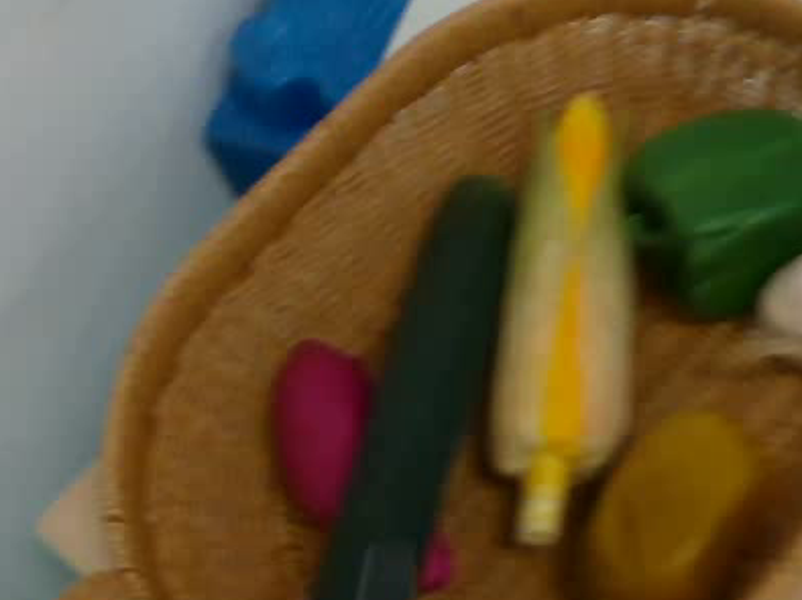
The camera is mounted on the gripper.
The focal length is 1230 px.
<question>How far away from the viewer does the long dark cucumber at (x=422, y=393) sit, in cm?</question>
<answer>46.0 cm.</answer>
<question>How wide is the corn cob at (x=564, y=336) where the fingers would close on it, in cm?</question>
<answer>5.2 cm.</answer>
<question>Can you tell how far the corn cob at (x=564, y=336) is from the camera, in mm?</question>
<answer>476 mm.</answer>
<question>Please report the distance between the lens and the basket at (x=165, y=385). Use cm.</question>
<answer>49.7 cm.</answer>
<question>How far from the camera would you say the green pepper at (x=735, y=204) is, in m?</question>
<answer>0.476 m.</answer>
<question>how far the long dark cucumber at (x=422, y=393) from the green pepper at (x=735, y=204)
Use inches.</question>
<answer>5.6 in.</answer>
